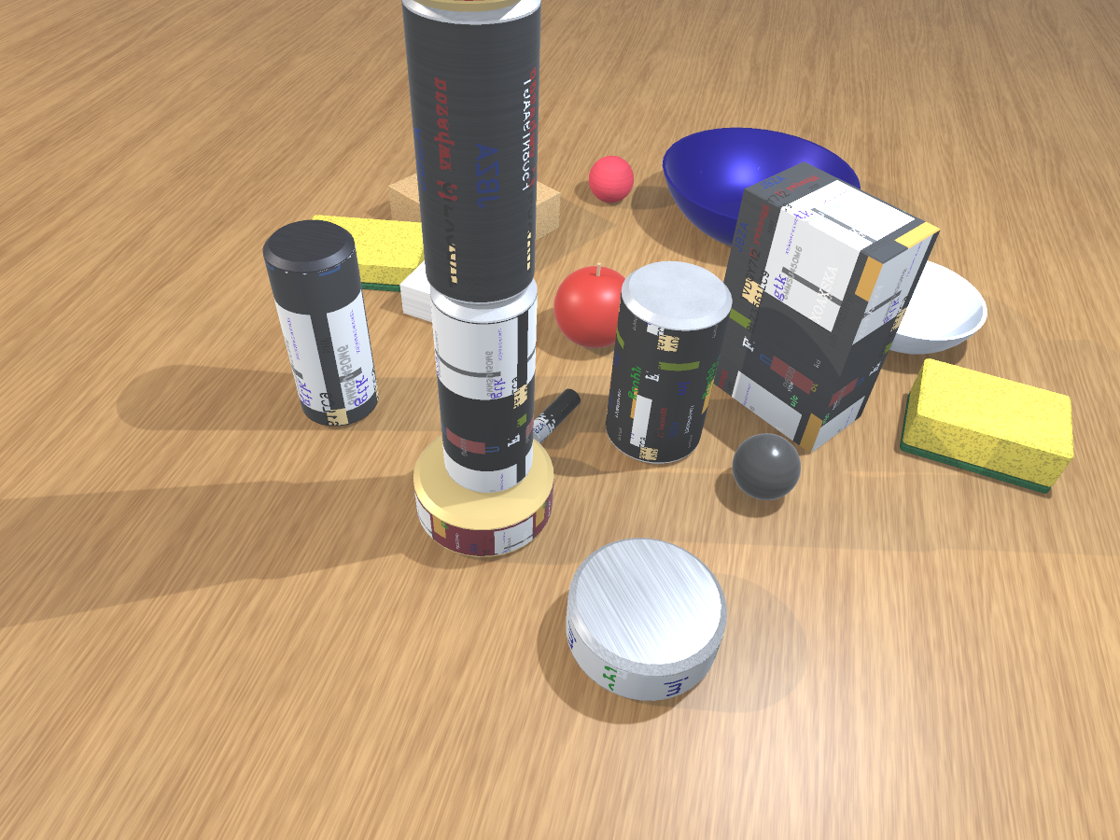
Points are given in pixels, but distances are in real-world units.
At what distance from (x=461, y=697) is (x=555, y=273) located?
0.388 meters

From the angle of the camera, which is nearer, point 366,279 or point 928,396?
point 928,396

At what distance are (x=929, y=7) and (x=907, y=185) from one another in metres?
0.572

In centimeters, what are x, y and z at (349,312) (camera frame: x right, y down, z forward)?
(-12.9, -6.6, 50.2)

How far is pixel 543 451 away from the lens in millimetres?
509

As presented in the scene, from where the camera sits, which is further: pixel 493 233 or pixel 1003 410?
pixel 1003 410

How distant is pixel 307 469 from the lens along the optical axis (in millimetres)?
534

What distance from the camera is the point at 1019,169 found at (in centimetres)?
87.1

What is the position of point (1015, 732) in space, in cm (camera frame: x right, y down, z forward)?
(23.8, 16.3, 42.8)

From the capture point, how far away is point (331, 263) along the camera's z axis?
47.3 cm

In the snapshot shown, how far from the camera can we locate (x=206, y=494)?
0.516 meters

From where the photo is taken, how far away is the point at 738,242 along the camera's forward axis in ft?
1.731

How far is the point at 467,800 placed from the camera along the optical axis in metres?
0.392

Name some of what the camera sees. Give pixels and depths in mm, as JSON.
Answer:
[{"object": "sponge", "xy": [988, 426], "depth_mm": 535}]

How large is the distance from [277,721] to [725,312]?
0.328 meters

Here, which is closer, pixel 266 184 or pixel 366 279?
pixel 366 279

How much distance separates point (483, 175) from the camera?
337 mm

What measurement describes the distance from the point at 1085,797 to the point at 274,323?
1.955 ft
